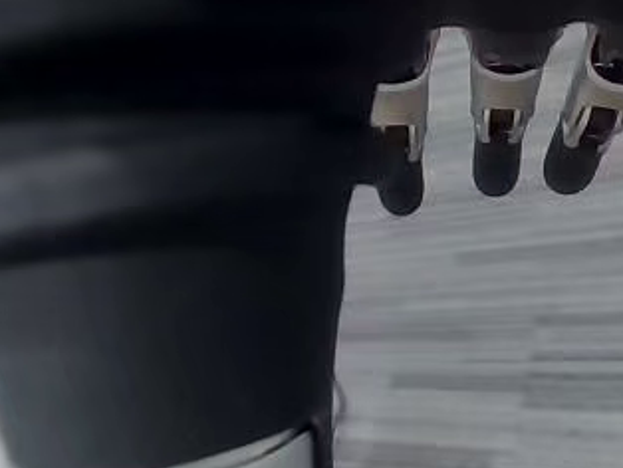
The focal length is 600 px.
[request] From this vantage point, how far off is the spot at pixel (592, 98) in centimeters?
[reply] 13.5
[request] From this vantage point, how far off is the spot at pixel (542, 18) in centimeters?
[reply] 8.8
[request] From this vantage point, how far off is the spot at pixel (612, 90) in centimeters?
[reply] 12.9
[request] From this vantage point, how far off is the spot at pixel (598, 355) in centimeters?
[reply] 65.9
[request] From this vantage point, how far off is the spot at pixel (616, 34) in centimeters?
[reply] 10.3
[request] From this vantage point, how far off is the spot at pixel (542, 286) in centimeters?
[reply] 75.9
[request] camera to the spot at pixel (528, 377) distance pls
(Unit: centimeters)
[reply] 70.0
[request] Next, the distance between the spot at pixel (616, 34) and the spot at pixel (528, 377). (Unit: centimeters)
[reply] 67.0
